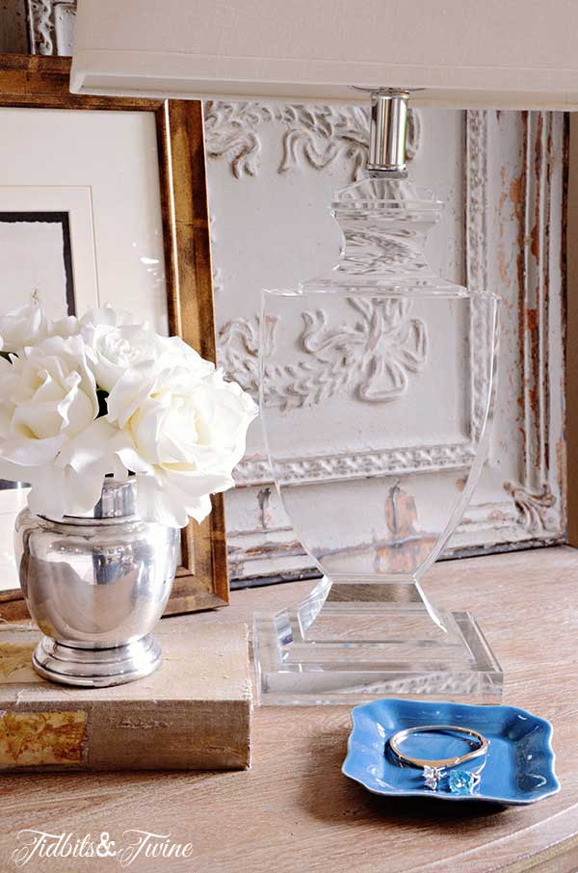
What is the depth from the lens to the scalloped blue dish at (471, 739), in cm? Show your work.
Edges: (347, 745), (555, 759)
Physical size across the line of sight ≈ 14.5 cm
Size in the image = √((555 − 347)² + (759 − 745)²) = 208 px
Focal length ≈ 970 px
Depth = focal length × physical size / size in the image = 970 × 14.5 / 208 = 67.6 cm
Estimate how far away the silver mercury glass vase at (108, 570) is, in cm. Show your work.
Edges: (108, 477), (108, 686)
Physical size across the line of sight ≈ 15.0 cm
Size in the image = 686 − 477 = 209 px
Depth = focal length × physical size / size in the image = 970 × 15.0 / 209 = 69.6 cm
